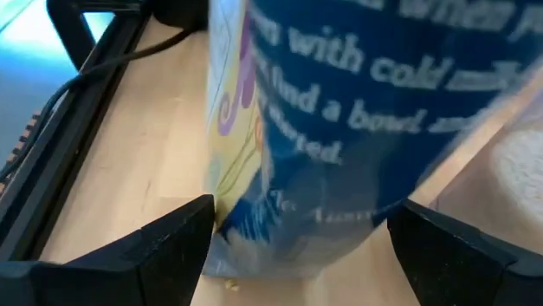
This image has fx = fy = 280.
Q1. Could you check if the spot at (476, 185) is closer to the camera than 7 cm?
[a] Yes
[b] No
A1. b

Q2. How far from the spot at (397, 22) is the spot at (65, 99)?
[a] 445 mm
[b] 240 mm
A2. b

